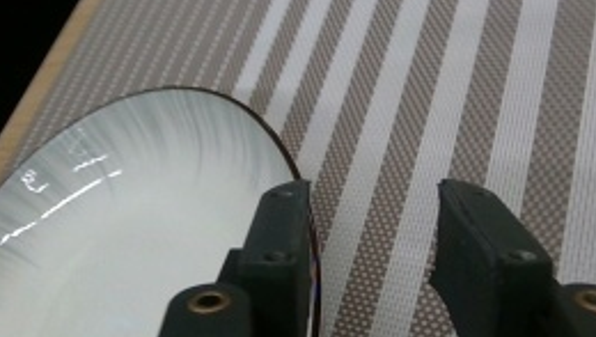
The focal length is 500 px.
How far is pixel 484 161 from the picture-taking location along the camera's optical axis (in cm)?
14.1

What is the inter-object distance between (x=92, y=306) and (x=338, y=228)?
0.106 meters

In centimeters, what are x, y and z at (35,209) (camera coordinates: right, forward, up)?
(-10.9, 21.3, -1.7)

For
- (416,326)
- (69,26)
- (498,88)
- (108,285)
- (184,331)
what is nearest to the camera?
(184,331)

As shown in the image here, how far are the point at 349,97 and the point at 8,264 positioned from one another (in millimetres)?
155

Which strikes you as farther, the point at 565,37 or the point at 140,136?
the point at 140,136

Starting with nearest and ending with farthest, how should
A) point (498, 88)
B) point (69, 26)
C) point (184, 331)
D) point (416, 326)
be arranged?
point (184, 331) < point (416, 326) < point (498, 88) < point (69, 26)

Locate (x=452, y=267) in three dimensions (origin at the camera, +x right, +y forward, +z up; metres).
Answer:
(0.029, 0.091, -0.019)

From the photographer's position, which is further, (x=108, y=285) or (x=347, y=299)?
(x=108, y=285)

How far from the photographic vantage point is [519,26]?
0.156m

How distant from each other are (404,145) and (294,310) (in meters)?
0.095

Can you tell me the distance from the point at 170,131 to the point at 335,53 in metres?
0.069

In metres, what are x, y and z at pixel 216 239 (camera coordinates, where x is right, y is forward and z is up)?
(-0.028, 0.176, -0.025)

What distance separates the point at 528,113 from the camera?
141 millimetres

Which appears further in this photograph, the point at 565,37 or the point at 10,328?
the point at 10,328

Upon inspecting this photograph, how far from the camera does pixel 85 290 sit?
200 millimetres

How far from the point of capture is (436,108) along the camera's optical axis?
0.518ft

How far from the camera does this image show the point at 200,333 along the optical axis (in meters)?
0.063

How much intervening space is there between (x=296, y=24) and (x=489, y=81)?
0.303ft

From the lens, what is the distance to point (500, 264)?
0.237 feet

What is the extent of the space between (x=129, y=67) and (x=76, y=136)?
0.235 ft

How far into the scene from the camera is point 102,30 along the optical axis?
0.306 meters

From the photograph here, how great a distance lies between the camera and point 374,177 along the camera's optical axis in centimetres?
15.8
